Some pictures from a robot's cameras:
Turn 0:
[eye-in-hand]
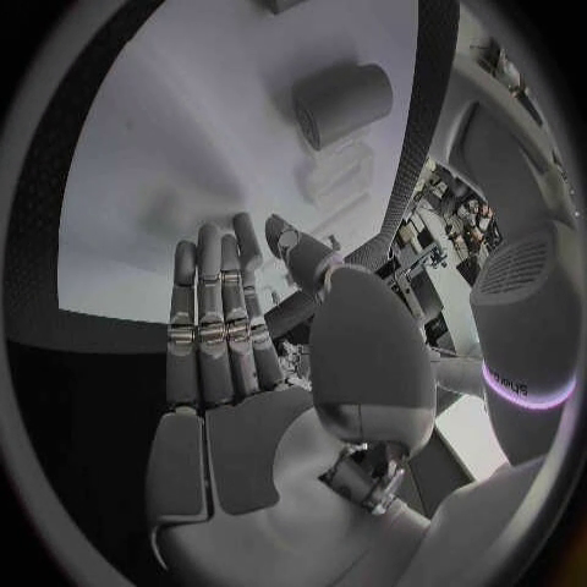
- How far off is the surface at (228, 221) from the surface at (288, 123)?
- Going straight from the surface at (288, 123) to the surface at (228, 221) covers 8.0 cm.
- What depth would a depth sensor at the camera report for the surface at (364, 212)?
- The distance from the camera to the surface at (364, 212) is 22.3 cm.
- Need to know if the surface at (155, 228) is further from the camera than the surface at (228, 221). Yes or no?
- No
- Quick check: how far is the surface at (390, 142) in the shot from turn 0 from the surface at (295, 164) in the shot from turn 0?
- As the crow flies, the surface at (390, 142) in the shot from turn 0 to the surface at (295, 164) in the shot from turn 0 is 11.6 cm.
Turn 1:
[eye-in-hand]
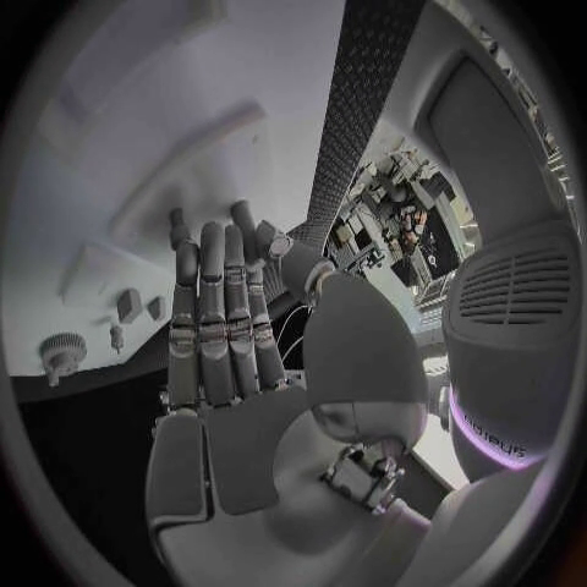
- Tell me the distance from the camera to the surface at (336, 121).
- Relative to the camera, the surface at (336, 121) sits at a depth of 10.8 cm.
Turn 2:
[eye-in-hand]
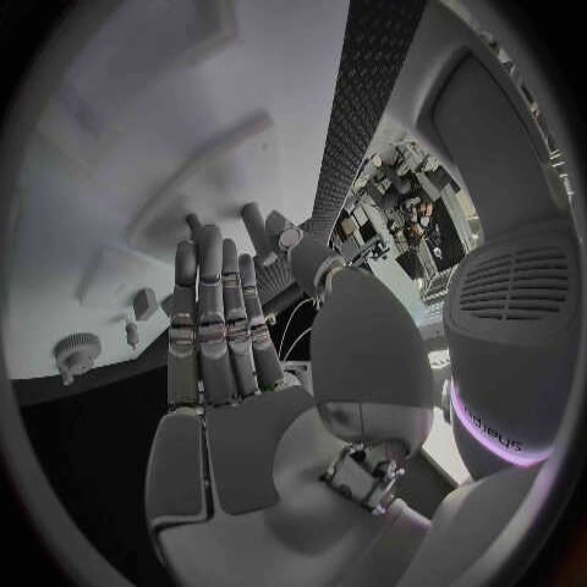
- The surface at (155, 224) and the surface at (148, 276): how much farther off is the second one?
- Compared with the surface at (155, 224), the surface at (148, 276) is farther from the lens by 3.0 cm.
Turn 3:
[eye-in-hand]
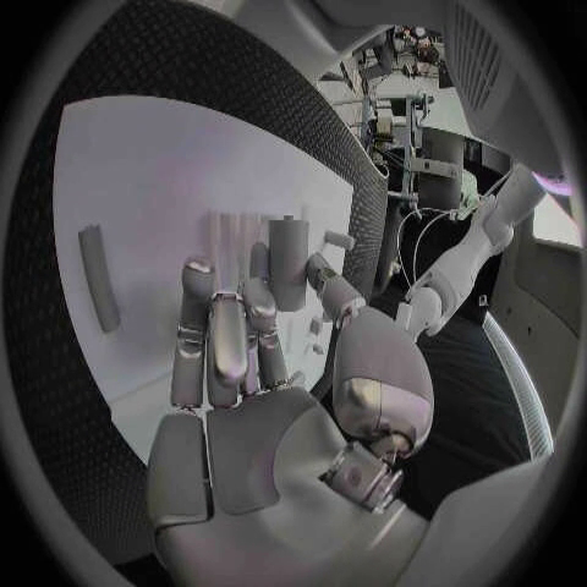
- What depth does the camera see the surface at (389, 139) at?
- Along the camera's viewing axis, the surface at (389, 139) is 95.7 cm out.
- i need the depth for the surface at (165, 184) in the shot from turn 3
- The distance between the camera and the surface at (165, 184) in the shot from turn 3 comes out to 8.2 cm.
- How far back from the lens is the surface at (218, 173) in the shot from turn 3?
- The distance from the camera to the surface at (218, 173) in the shot from turn 3 is 10.6 cm.
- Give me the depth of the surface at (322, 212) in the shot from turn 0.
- The estimated depth of the surface at (322, 212) in the shot from turn 0 from the camera is 18.7 cm.
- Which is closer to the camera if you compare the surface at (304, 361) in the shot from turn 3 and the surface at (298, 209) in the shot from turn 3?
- Comparing how far the surface at (304, 361) in the shot from turn 3 and the surface at (298, 209) in the shot from turn 3 are from the camera, the nearer is the surface at (298, 209) in the shot from turn 3.
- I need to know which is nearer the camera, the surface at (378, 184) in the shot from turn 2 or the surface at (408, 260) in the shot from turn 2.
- Checking the surface at (378, 184) in the shot from turn 2 against the surface at (408, 260) in the shot from turn 2, the one with less depth is the surface at (378, 184) in the shot from turn 2.
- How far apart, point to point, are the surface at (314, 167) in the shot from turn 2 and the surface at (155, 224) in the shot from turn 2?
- In the real scene, the surface at (314, 167) in the shot from turn 2 and the surface at (155, 224) in the shot from turn 2 are separated by 14.1 cm, point to point.
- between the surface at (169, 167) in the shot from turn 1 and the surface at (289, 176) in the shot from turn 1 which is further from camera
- Of the two, the surface at (169, 167) in the shot from turn 1 and the surface at (289, 176) in the shot from turn 1, the farther is the surface at (289, 176) in the shot from turn 1.
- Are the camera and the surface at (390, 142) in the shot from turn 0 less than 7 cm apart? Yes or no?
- No
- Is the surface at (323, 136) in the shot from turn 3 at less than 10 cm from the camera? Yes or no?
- No
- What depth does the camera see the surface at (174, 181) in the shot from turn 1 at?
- The z-distance from the camera to the surface at (174, 181) in the shot from turn 1 is 7.0 cm.
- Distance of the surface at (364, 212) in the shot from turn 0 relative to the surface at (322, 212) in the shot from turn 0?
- The estimated distance from the surface at (364, 212) in the shot from turn 0 to the surface at (322, 212) in the shot from turn 0 is 8.4 cm.
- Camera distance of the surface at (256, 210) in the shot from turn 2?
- Seen from the camera, the surface at (256, 210) in the shot from turn 2 lies at a depth of 12.5 cm.
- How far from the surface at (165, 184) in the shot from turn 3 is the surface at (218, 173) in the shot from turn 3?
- Between the surface at (218, 173) in the shot from turn 3 and the surface at (165, 184) in the shot from turn 3, the distance is 4.1 cm.
